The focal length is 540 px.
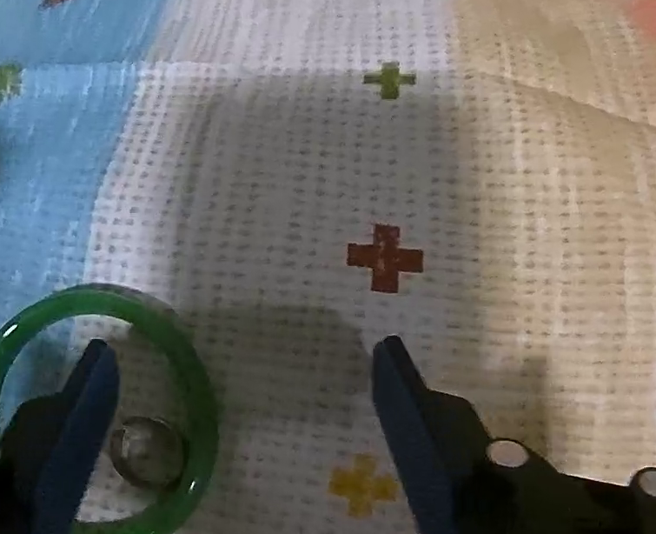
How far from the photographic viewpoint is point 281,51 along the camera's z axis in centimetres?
16.7

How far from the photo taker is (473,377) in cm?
12.9

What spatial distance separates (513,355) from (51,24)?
20.5 cm

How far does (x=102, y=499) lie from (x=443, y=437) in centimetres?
8.8

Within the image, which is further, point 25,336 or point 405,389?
point 25,336

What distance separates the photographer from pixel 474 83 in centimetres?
16.1

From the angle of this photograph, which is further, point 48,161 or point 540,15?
point 540,15

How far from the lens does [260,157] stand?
0.152 metres

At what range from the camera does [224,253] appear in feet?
0.462

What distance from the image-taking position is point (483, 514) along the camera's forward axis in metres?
0.070

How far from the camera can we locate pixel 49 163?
0.153 metres

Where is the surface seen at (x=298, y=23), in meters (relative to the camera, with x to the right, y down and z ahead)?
(-0.009, -0.084, 0.172)

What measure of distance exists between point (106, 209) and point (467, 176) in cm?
10.5

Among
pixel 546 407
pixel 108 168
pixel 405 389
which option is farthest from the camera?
pixel 108 168

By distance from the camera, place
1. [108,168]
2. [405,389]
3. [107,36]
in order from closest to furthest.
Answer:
1. [405,389]
2. [108,168]
3. [107,36]

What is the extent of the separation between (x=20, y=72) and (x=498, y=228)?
0.177 metres

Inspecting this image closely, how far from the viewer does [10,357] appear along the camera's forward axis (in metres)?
0.130

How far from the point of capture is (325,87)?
161mm

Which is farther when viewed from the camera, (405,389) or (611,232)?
(611,232)

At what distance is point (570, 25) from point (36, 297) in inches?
8.22

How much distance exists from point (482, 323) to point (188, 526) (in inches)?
3.50

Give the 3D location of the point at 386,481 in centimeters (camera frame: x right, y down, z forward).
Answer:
(1.5, 5.1, 12.0)

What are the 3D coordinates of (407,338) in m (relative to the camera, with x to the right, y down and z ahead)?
(0.020, 0.018, 0.132)
